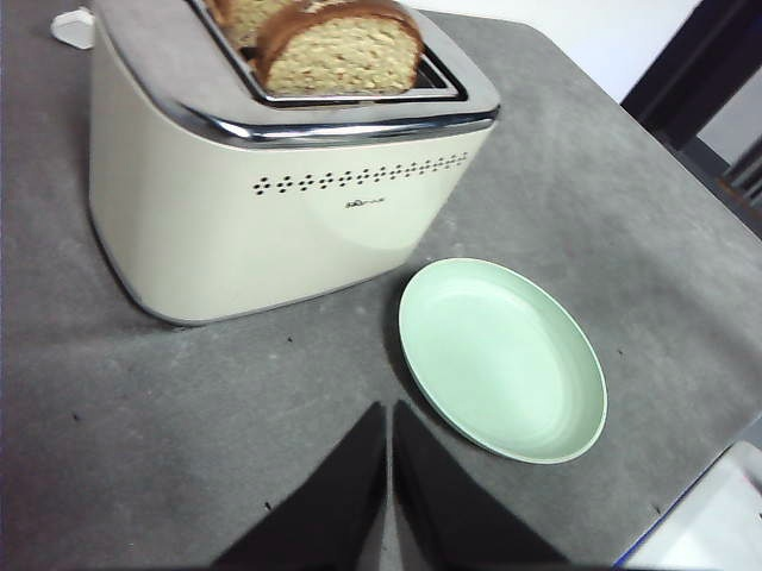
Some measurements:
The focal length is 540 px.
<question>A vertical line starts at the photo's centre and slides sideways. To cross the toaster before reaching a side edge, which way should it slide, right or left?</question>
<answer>left</answer>
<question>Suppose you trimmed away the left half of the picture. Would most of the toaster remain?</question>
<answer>no</answer>
